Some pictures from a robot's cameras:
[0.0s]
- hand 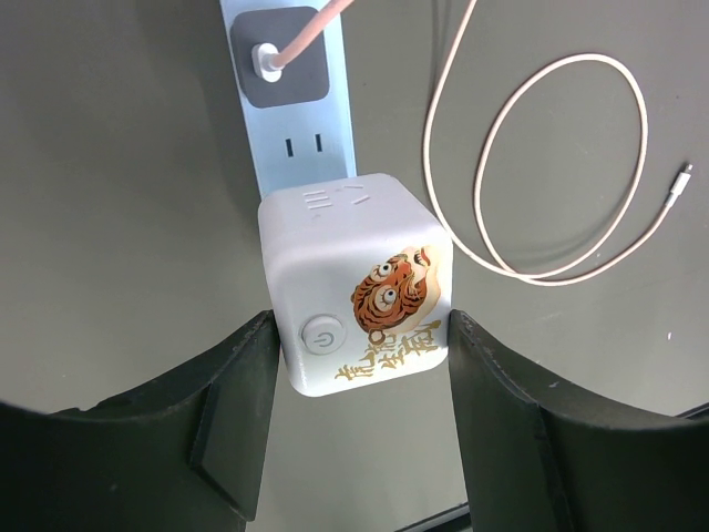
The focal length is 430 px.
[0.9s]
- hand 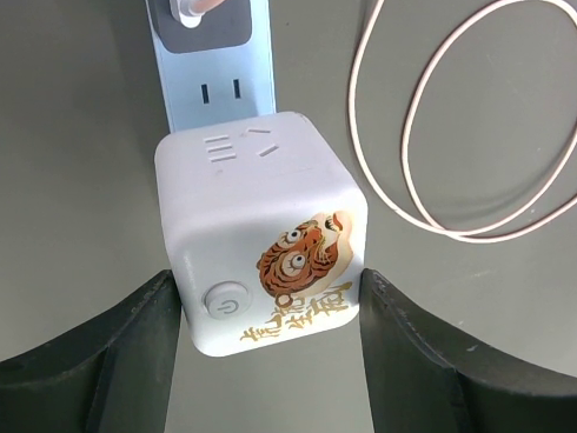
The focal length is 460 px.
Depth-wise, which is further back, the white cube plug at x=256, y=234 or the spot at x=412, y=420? The white cube plug at x=256, y=234
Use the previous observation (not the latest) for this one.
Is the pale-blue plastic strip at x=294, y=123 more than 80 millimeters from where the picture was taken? Yes
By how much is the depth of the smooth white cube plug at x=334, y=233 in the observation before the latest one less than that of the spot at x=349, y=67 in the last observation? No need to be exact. 96 millimeters
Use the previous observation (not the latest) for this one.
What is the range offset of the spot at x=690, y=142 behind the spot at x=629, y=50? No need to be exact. 45 millimeters
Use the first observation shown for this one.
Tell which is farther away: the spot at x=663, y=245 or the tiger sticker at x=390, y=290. The spot at x=663, y=245
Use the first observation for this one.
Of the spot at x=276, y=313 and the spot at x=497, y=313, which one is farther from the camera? The spot at x=497, y=313
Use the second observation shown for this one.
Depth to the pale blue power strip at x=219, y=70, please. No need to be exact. 175 millimeters
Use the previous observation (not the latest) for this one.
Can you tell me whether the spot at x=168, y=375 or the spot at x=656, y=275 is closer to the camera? The spot at x=168, y=375
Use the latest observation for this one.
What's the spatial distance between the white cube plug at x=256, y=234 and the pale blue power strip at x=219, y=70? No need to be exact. 83 millimeters
